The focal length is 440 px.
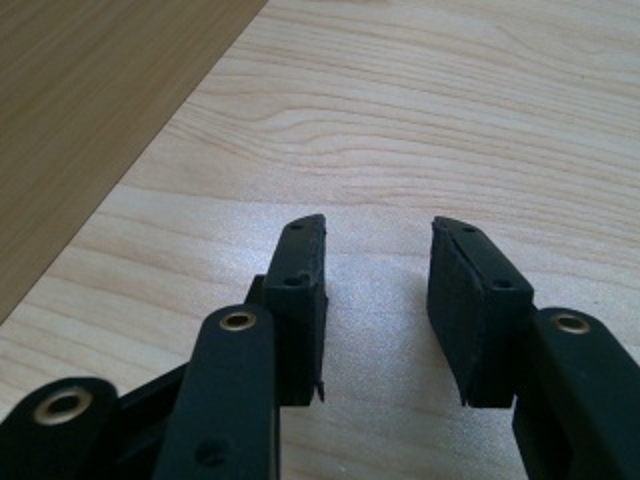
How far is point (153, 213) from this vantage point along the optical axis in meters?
0.126

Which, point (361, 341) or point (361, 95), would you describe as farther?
point (361, 95)

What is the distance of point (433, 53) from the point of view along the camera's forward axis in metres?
0.159

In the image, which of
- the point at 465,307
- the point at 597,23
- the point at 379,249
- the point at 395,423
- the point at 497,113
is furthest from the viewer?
the point at 597,23

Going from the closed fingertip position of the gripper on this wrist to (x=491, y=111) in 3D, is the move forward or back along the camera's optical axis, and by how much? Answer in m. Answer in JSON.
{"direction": "forward", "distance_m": 0.031}

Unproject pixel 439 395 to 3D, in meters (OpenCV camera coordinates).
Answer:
(0.027, 0.035, 0.098)

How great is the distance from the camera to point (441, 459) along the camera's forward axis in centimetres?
9.1

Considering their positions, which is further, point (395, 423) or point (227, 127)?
point (227, 127)

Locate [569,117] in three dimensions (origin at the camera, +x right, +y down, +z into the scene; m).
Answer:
(0.083, -0.041, 0.140)

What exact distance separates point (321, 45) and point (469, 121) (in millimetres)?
63

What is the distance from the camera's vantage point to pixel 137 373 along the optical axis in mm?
103

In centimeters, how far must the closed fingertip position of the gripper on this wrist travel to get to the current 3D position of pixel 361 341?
2.0

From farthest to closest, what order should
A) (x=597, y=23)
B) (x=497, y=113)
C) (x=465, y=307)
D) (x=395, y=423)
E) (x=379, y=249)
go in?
(x=597, y=23)
(x=497, y=113)
(x=379, y=249)
(x=395, y=423)
(x=465, y=307)

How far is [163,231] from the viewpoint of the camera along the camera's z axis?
123mm

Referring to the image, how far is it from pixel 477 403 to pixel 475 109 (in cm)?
10.4

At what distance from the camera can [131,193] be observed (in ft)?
0.425

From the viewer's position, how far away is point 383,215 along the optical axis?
0.123 meters

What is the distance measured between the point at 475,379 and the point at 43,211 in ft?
0.349

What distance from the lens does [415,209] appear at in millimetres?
124

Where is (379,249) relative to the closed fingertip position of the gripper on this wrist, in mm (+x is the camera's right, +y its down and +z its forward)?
(1, -4, 6)

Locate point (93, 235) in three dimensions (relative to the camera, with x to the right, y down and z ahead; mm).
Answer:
(-62, -1, 123)

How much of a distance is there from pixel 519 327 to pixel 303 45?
0.440 feet

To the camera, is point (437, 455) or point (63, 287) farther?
point (63, 287)

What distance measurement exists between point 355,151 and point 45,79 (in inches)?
3.19

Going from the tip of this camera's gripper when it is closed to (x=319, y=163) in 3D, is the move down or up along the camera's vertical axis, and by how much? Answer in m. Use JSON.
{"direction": "up", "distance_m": 0.030}

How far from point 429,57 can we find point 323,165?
64mm

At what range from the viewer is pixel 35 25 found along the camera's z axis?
0.305 feet
